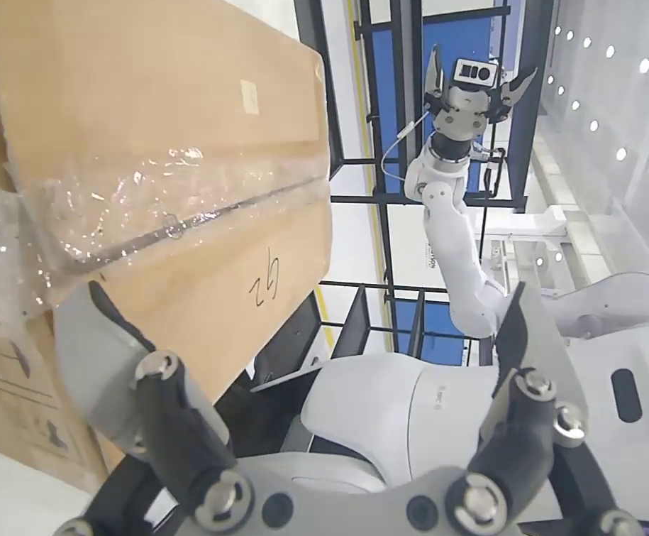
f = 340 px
Input: How far does the camera sit from the box at column 130, row 124?
Output: Roughly 15.0 centimetres from the viewpoint.
Input: Tell me the distance from the viewpoint to the point at column 222, row 72.
Output: Looks like 20.2 centimetres.
Input: From the camera, how far is the point at column 30, row 300?
Output: Looks like 11.9 centimetres.
Input: Hey, which is nearer the camera, the point at column 641, row 145 or the point at column 324, row 365?
Output: The point at column 324, row 365 is in front.
Input: What is the Euclidean distance between the box at column 130, row 124 and the point at column 35, row 302?
Output: Estimated: 8.1 centimetres.
Input: Estimate the true distance between the point at column 30, row 300 and the point at column 324, row 365.
Output: It comes to 57.3 centimetres.
Input: The point at column 191, row 223 to the point at column 641, row 145, how far?
Output: ~578.9 centimetres
Input: Which is closest to the camera between the point at column 35, row 302 and the point at column 191, row 223?
Output: The nearer one is the point at column 35, row 302.
